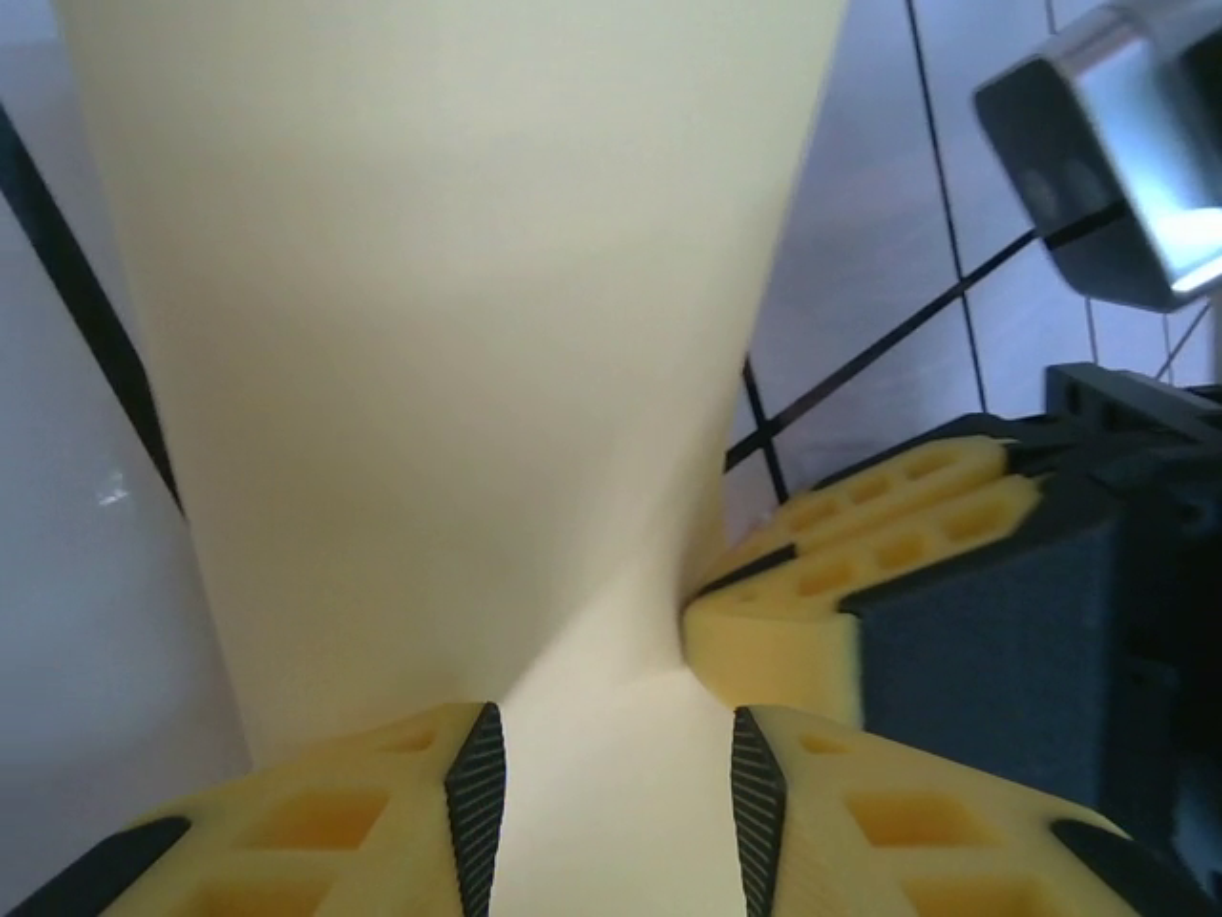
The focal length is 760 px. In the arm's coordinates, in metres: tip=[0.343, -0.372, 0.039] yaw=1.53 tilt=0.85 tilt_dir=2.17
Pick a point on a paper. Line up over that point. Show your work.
Paper: at (459, 346)
Where the gripper would land: (491, 688)
Error right in the image ≈ -0.006 m
Error up in the image ≈ 0.051 m
Image right, in the arm's axes = (cos(yaw), sin(yaw)) = (cos(1.53), sin(1.53)) = (0.041, 0.999)
Image up, in the arm's axes = (-sin(yaw), cos(yaw)) = (-0.999, 0.041)
Move = error right × image right + error up × image up = -0.006 × (0.041, 0.999) + 0.051 × (-0.999, 0.041) = (-0.051, -0.004) m
Target = tip + move = (0.343, -0.372) + (-0.051, -0.004) = (0.292, -0.376) m
Distance to move = √((-0.051)² + (-0.004)²) = 0.051 m
Lined up to begin with (within 0.02 m)? 0.051 ≥ 0.02, so no
